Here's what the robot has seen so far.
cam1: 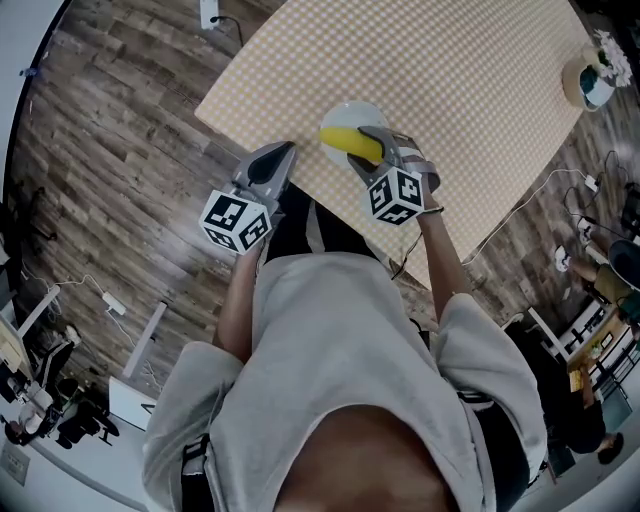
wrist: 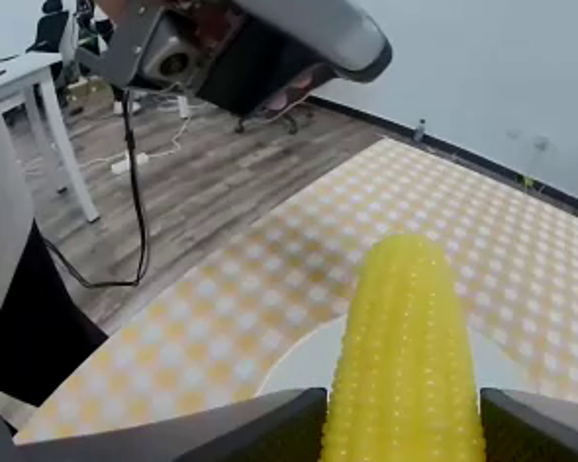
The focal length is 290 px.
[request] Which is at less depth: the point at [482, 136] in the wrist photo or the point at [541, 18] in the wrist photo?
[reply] The point at [541, 18] in the wrist photo is nearer.
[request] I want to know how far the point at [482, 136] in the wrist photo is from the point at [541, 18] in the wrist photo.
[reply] They're about 901 millimeters apart.
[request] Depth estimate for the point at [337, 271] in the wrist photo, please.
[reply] It's 225 millimeters away.
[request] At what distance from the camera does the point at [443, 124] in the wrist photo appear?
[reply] The depth is 1916 millimeters.
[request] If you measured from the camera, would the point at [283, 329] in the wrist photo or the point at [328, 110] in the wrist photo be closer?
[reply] The point at [283, 329] in the wrist photo is nearer the lens.
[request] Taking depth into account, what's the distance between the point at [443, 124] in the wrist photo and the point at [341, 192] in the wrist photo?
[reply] Straight line: 2090 millimeters.
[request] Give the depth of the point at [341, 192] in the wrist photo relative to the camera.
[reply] 288 millimeters or so.
